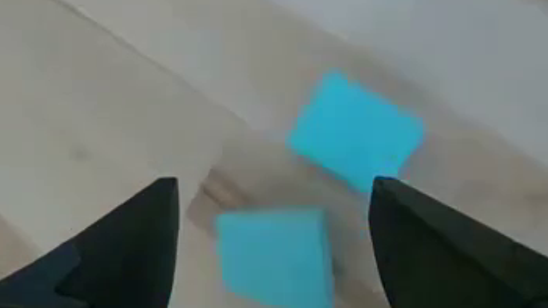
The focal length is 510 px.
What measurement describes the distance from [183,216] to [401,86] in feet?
0.31

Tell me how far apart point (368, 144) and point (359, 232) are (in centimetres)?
3.7

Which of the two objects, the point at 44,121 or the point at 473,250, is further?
the point at 44,121

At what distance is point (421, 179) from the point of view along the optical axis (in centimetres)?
18.2

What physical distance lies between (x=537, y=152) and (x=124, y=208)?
14.2 centimetres

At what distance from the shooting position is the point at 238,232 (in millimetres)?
182

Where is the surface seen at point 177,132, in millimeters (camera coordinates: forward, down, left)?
(195, -9, 38)

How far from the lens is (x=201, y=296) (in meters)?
0.20

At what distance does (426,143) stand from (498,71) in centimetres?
3.3

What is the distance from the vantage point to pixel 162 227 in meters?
0.09

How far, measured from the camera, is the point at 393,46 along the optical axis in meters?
0.18

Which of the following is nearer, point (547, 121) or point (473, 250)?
point (473, 250)

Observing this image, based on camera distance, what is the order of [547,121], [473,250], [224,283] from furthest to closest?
[224,283], [547,121], [473,250]

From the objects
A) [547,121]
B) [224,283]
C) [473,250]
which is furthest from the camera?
[224,283]

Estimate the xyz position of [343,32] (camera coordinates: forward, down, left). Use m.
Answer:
(0.182, -0.044, -0.024)

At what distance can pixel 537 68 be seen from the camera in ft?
0.56

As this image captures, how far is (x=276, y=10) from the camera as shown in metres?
0.18

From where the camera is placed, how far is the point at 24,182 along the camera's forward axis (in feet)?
0.69

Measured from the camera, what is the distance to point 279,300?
0.17 meters

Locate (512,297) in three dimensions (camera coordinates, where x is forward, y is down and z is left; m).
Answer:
(0.065, 0.017, -0.028)

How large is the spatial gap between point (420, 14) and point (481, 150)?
50mm

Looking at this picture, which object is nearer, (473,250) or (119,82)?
(473,250)
